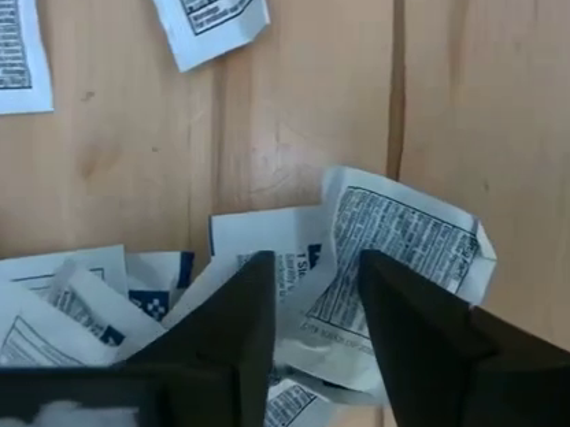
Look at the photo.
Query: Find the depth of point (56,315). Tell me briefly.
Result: It's 4.2 in away.
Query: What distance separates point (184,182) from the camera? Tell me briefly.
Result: 4.7 in from the camera.
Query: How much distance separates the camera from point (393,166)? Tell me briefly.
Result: 4.4 in, roughly.
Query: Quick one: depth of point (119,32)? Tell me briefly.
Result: 4.5 in from the camera.
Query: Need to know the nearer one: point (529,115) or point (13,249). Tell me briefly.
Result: Closer: point (529,115)
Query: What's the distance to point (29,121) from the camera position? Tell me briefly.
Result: Close to 4.8 in.
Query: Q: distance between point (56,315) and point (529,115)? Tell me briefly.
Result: The distance is about 4.8 in.
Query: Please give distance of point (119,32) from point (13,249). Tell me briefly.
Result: My estimate is 2.7 in.
